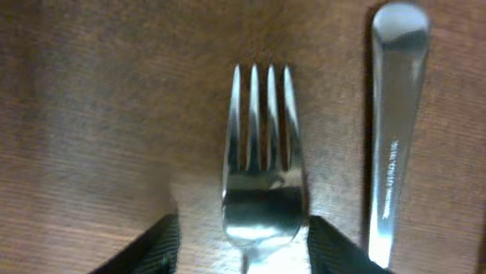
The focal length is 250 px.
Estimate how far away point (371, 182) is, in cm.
9.9
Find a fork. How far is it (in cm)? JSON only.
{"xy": [263, 215], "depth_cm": 8.7}
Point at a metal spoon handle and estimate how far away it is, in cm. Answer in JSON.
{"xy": [400, 21], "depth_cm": 8.4}
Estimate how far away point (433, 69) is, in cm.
8.9
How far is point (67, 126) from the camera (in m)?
0.086
